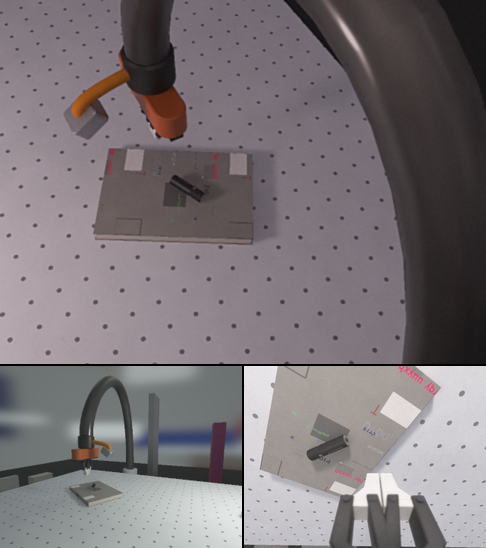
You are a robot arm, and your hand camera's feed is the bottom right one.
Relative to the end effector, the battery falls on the left.
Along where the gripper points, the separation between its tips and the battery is 0.057 meters.
